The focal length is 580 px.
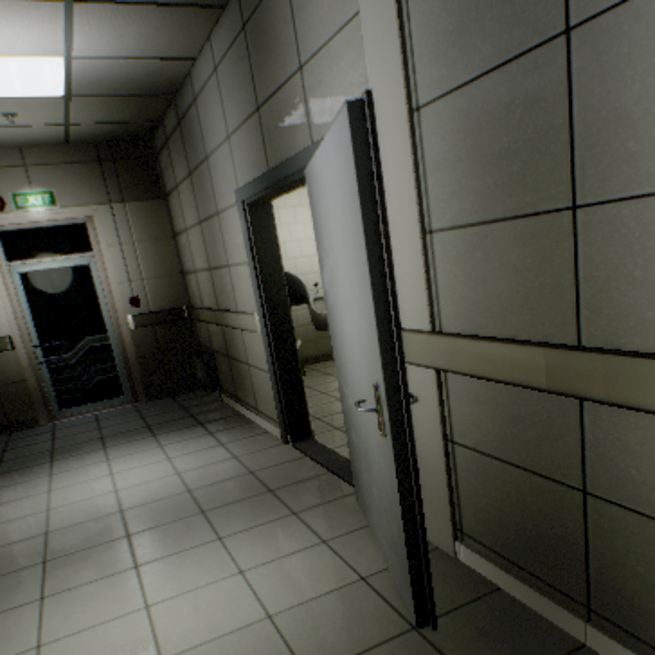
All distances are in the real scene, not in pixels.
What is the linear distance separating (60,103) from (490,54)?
5.10 m

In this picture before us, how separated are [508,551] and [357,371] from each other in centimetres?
108

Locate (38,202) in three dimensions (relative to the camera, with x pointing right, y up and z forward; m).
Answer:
(-3.46, 1.42, 7.58)

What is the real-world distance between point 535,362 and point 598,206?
562 millimetres

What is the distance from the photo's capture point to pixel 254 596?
2.75 metres

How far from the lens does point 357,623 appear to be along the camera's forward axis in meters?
2.39

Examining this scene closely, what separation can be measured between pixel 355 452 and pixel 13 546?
250 cm

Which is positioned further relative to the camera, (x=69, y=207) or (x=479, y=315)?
(x=69, y=207)

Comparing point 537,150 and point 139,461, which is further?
point 139,461

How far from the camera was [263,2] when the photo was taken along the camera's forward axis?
12.6 feet

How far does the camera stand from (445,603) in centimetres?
242

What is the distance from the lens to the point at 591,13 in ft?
5.62

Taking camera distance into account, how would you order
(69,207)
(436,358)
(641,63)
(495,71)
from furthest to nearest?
1. (69,207)
2. (436,358)
3. (495,71)
4. (641,63)

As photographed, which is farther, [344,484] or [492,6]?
[344,484]

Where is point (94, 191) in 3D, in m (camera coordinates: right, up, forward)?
(-2.89, 1.61, 7.84)

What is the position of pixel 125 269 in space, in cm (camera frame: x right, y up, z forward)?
(-263, 68, 799)

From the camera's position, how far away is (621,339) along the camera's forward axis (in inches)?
68.1

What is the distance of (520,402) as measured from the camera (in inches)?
86.5

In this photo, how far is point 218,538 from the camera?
11.4ft

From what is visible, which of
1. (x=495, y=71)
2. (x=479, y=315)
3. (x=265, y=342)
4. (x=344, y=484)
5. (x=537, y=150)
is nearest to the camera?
(x=537, y=150)

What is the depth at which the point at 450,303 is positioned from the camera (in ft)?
8.31

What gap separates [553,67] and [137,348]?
7.10 m

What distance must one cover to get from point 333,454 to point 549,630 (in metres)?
2.64
